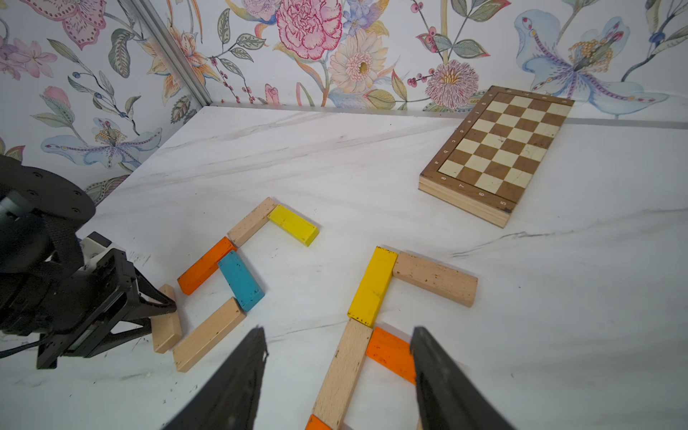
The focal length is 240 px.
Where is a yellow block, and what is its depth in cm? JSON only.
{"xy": [369, 297], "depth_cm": 28.3}
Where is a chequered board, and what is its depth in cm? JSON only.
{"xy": [491, 156], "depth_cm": 34.3}
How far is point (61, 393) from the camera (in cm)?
31.4
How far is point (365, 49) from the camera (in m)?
0.483
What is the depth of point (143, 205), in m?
0.513
